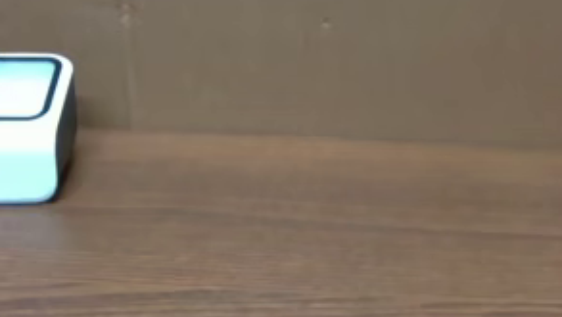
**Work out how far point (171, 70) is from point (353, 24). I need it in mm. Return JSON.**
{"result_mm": 183}

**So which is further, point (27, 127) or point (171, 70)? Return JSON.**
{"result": "point (171, 70)"}

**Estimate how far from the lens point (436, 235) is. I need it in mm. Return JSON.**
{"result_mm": 467}

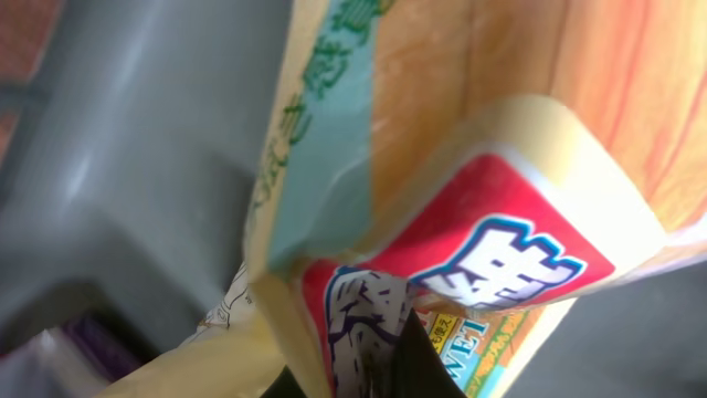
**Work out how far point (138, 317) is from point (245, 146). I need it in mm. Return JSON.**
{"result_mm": 88}

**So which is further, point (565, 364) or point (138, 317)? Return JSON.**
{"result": "point (138, 317)"}

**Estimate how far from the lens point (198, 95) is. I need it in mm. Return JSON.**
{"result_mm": 119}

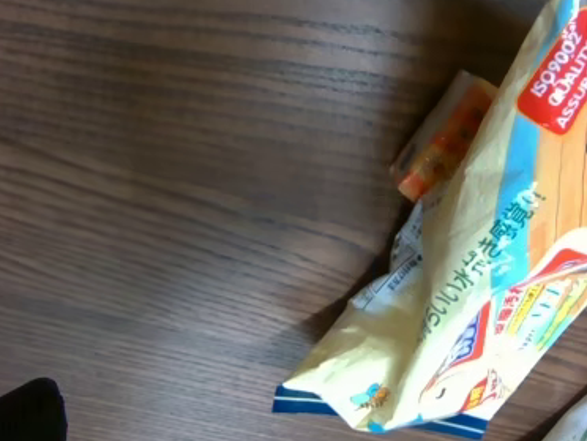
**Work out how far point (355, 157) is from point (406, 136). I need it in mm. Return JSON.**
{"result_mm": 24}

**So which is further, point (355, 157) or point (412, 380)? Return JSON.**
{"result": "point (355, 157)"}

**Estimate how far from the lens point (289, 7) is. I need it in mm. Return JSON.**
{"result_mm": 205}

